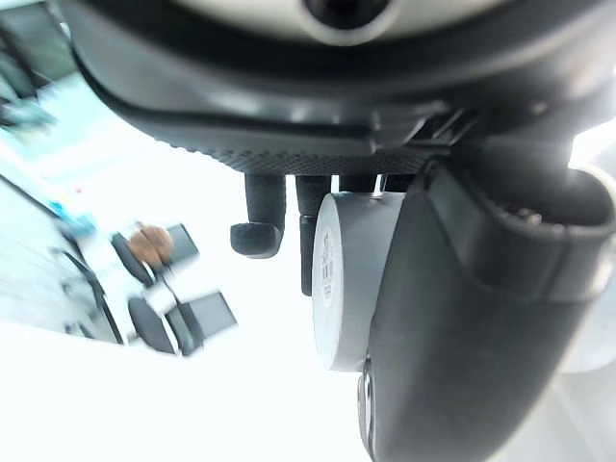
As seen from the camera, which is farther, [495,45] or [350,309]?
[350,309]

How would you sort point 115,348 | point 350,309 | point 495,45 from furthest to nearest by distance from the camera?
point 115,348, point 350,309, point 495,45

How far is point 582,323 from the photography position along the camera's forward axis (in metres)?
0.05

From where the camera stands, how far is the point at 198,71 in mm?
42

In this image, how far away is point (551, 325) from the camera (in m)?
0.05

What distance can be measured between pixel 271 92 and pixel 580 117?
49mm

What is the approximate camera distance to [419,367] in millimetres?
57

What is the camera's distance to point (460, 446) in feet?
0.20

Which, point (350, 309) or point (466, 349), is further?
point (350, 309)

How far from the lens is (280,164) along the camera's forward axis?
79 millimetres

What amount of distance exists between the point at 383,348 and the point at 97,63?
0.251 feet

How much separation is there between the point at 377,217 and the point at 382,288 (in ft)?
0.08

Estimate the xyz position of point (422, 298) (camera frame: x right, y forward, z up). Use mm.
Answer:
(19, 54, -10)

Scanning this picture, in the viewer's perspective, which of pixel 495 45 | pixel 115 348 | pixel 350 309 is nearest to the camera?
pixel 495 45

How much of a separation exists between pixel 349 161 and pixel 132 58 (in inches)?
1.87

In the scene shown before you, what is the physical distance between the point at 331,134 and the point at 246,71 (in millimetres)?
17

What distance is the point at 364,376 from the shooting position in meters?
0.08

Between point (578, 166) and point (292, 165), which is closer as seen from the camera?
point (578, 166)

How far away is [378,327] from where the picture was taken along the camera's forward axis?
7.1 centimetres

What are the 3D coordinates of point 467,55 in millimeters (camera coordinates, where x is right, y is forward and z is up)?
(20, 39, 26)

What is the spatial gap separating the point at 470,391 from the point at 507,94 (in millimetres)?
52

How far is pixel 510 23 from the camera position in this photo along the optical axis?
37 millimetres

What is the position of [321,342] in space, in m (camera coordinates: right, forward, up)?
(0.000, 0.102, -0.034)
